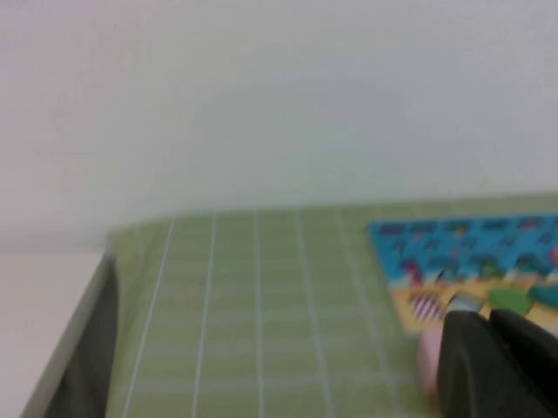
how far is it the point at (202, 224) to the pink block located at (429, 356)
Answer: Estimated: 34.0cm.
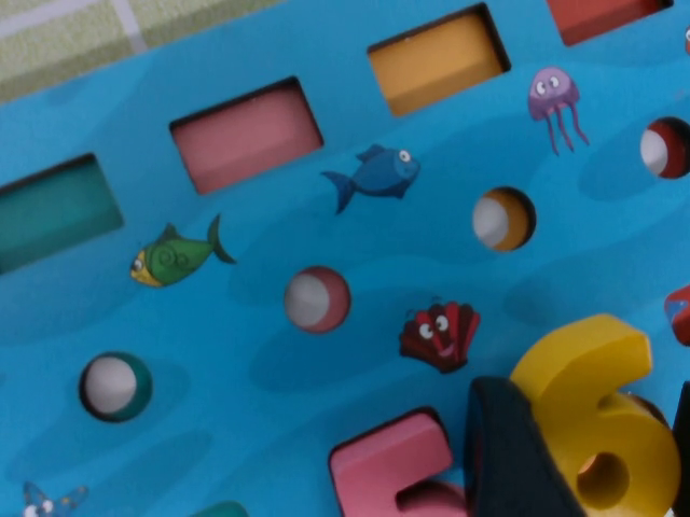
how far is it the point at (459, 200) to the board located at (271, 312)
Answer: Estimated: 3.9cm.
